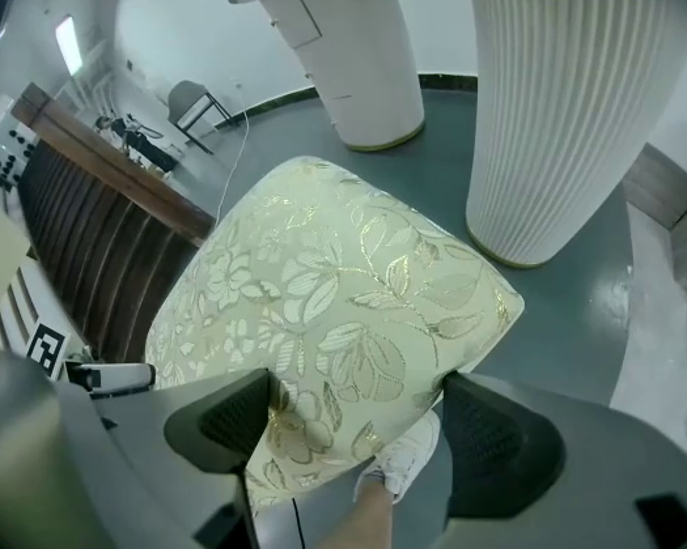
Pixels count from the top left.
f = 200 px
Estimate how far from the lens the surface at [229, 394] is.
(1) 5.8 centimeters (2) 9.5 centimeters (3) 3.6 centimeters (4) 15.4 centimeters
1
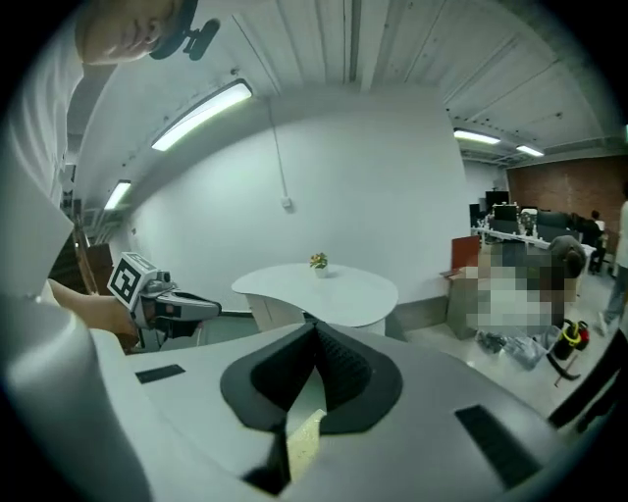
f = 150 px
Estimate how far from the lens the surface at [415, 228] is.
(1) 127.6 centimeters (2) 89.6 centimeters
1
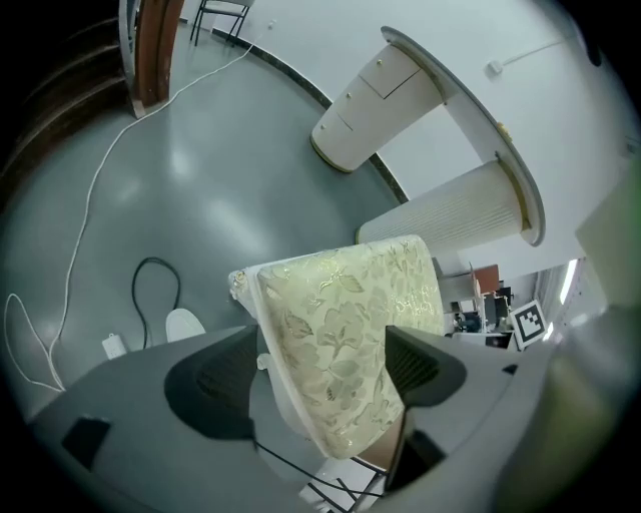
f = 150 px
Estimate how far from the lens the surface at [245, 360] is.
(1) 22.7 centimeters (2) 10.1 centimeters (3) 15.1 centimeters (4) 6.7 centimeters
4
